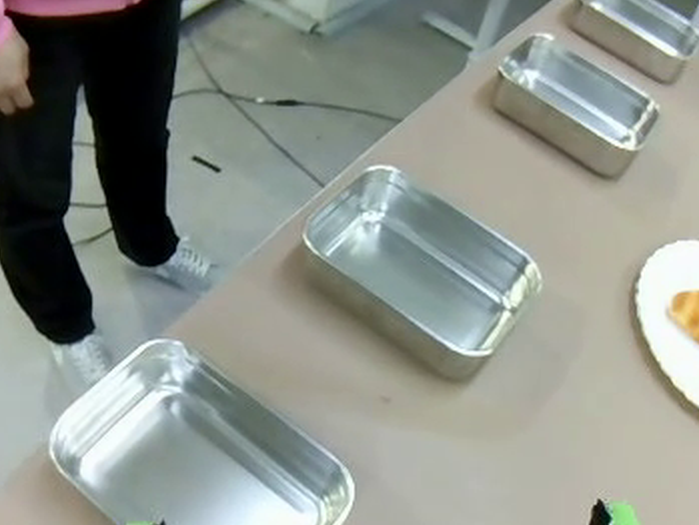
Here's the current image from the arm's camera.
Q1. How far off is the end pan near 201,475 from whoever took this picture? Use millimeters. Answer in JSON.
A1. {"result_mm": 494}

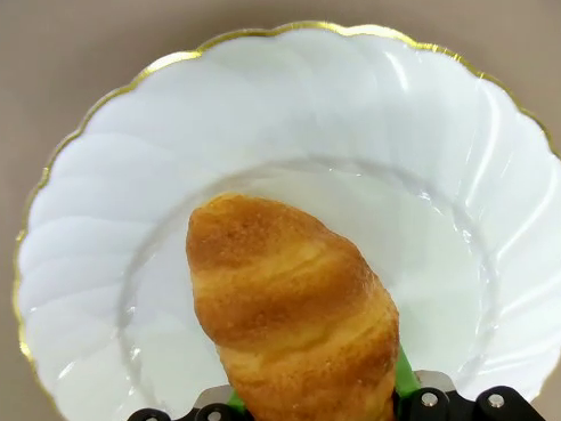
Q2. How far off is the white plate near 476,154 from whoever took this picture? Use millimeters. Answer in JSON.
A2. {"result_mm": 118}

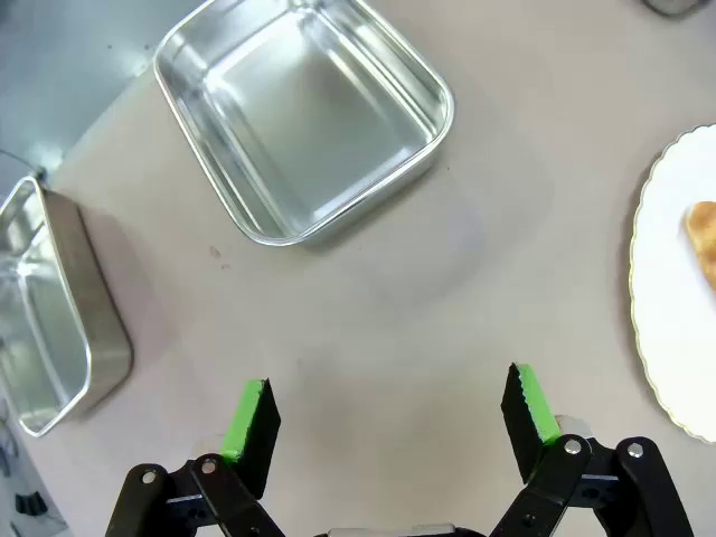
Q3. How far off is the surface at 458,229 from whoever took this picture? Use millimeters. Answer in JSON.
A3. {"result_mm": 234}

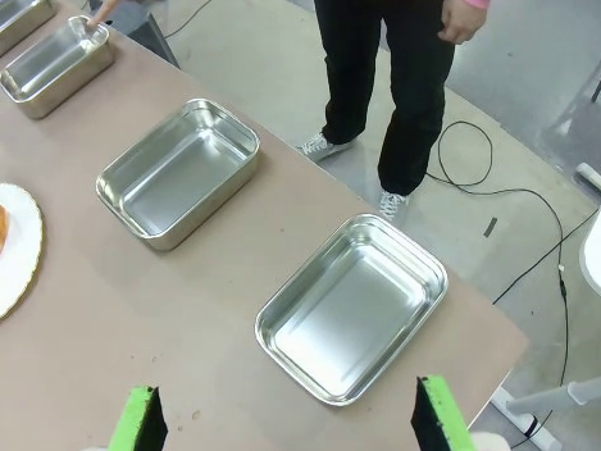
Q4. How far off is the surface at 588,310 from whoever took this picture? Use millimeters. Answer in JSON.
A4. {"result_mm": 1396}

